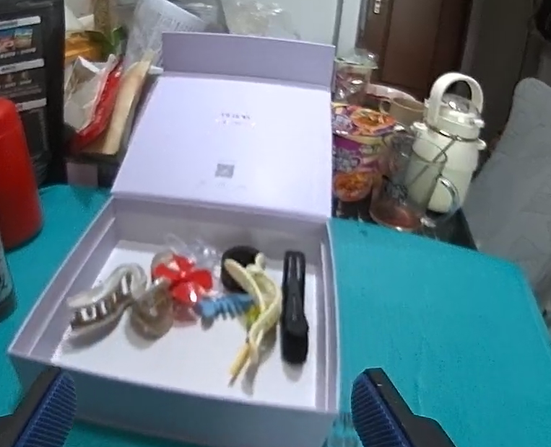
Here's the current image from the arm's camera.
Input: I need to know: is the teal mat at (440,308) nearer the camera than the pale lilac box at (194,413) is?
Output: No
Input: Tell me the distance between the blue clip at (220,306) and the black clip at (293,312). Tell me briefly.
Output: Estimated: 2.6 inches.
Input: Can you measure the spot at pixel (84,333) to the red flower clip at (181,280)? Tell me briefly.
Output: 3.8 inches or so.
